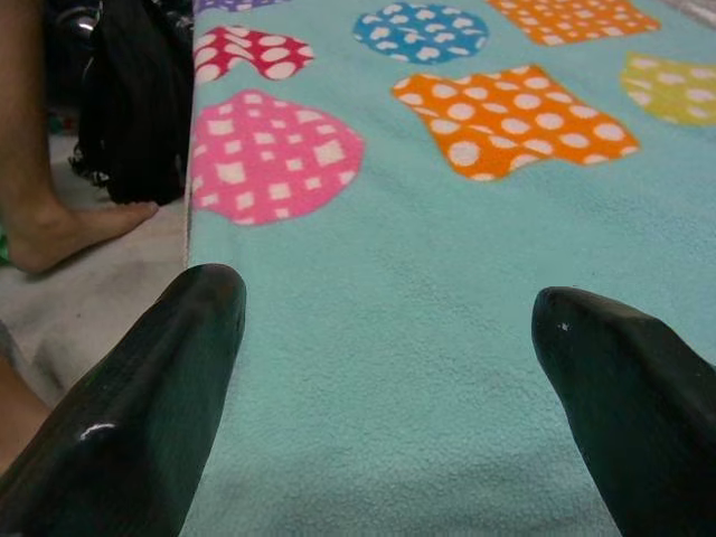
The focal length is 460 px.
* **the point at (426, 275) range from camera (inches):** 8.9
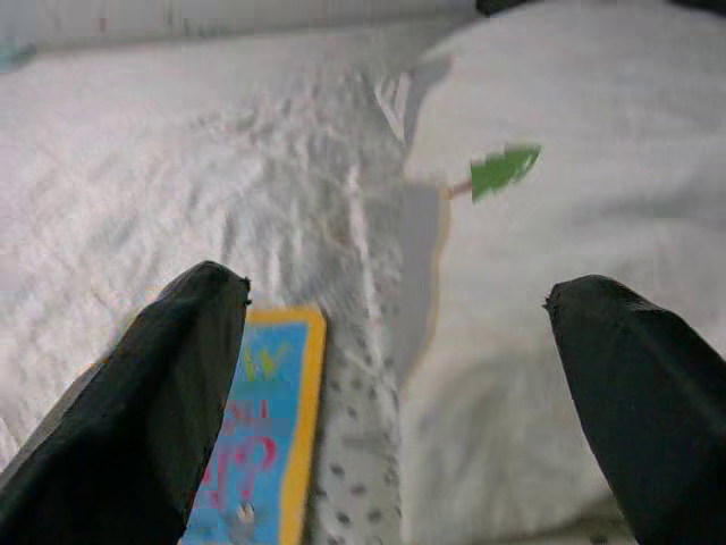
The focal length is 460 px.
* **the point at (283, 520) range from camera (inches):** 9.8
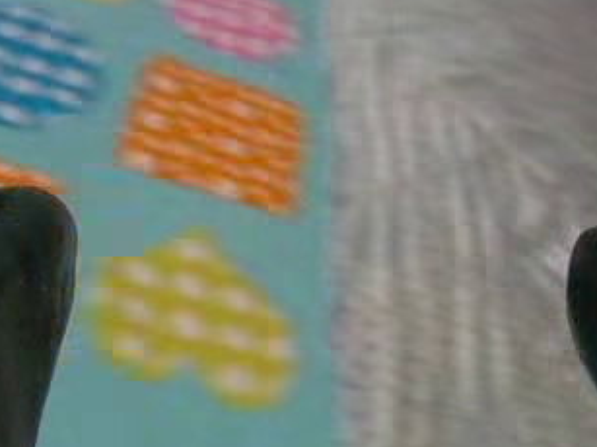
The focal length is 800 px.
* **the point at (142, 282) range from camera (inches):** 18.7
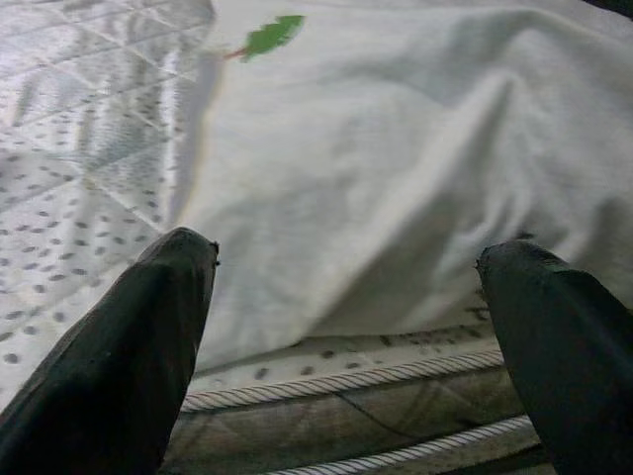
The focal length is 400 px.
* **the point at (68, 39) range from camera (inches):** 20.7
